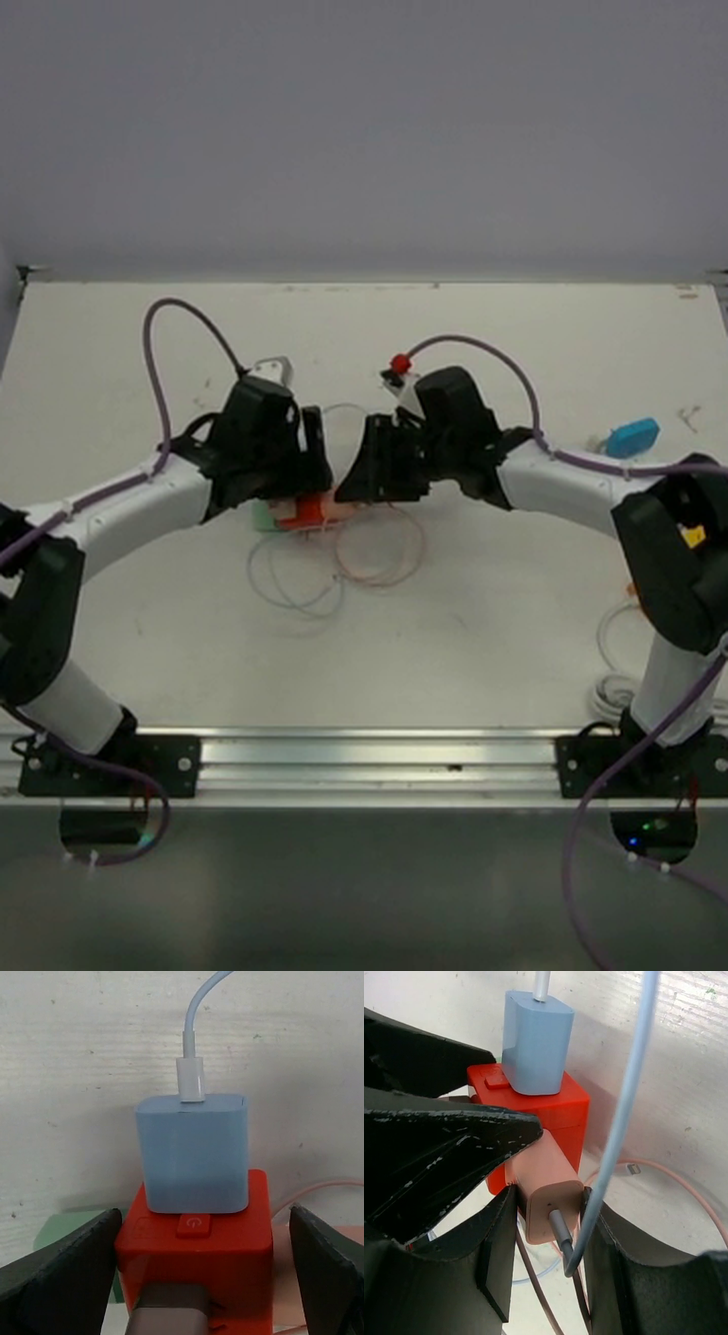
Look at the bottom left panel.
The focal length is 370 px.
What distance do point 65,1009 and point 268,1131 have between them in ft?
0.408

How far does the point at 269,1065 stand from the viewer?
209mm

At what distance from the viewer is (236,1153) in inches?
5.32

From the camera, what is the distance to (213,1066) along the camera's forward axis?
0.203 metres

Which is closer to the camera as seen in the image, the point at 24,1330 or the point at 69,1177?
the point at 24,1330

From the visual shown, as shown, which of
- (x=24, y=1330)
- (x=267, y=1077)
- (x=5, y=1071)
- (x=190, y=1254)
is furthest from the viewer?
(x=267, y=1077)

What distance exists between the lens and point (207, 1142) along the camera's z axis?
13.4cm

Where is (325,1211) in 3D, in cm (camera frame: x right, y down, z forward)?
(9.4, 3.9, 23.3)

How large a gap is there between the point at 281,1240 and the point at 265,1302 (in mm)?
26

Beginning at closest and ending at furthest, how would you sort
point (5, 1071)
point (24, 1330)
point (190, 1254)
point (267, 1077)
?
point (24, 1330) → point (190, 1254) → point (5, 1071) → point (267, 1077)

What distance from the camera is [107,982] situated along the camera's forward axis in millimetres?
185

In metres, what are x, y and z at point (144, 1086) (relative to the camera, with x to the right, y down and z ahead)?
(-0.019, -0.035, 0.197)

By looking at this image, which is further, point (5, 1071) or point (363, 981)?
point (363, 981)

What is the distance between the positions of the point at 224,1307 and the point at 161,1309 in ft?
0.088

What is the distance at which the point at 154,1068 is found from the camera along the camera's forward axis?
0.644 ft

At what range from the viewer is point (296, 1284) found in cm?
13.9

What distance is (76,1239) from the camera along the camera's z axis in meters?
0.112

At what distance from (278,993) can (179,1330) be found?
7.06 inches

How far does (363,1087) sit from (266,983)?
90mm

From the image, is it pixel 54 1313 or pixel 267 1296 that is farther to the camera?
pixel 267 1296

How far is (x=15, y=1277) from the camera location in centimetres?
8.7

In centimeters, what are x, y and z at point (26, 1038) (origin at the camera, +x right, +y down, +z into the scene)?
(-7.3, -5.4, 18.2)

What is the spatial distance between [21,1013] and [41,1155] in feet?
0.221
